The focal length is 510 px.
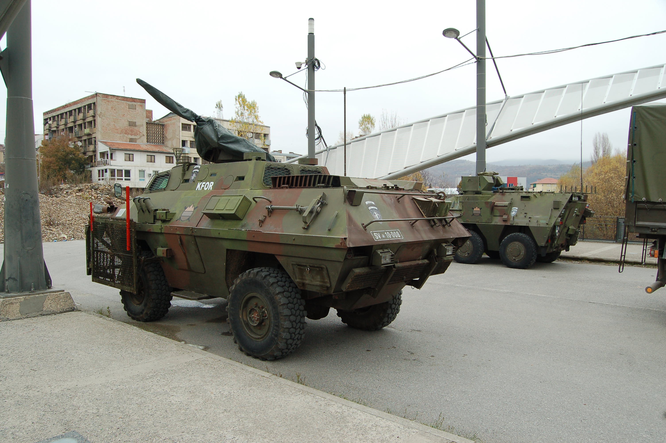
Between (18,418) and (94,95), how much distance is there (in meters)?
61.0

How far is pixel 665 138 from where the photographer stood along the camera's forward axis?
23.2ft

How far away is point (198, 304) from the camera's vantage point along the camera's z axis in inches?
322

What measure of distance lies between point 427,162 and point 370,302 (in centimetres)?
1604

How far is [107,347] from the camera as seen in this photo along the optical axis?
4.97 meters

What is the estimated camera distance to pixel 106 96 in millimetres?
55469

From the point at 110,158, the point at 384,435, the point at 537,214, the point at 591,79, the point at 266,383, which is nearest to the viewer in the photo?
the point at 384,435

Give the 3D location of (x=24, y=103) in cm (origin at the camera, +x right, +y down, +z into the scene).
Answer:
(-384, -147, 632)

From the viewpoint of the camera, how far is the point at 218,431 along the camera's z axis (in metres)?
3.26

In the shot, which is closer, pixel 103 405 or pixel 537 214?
pixel 103 405

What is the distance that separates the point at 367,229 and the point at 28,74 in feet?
15.7

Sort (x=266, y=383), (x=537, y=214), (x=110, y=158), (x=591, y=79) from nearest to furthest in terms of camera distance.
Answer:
1. (x=266, y=383)
2. (x=537, y=214)
3. (x=591, y=79)
4. (x=110, y=158)

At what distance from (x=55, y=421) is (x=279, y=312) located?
204 cm

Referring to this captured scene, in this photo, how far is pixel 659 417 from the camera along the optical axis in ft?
12.9

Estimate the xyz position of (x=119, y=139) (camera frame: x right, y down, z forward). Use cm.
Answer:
(-2359, -907, 5619)

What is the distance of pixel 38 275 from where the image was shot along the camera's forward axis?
6426 millimetres

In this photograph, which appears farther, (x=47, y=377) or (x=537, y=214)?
(x=537, y=214)

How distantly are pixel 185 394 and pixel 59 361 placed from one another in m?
1.54

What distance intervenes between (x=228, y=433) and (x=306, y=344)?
2.59 meters

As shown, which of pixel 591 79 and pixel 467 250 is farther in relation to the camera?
pixel 591 79

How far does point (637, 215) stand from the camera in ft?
23.3

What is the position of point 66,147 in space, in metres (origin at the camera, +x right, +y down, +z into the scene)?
(-25.52, -7.10, 48.59)

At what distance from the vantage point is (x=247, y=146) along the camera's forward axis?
7312 millimetres
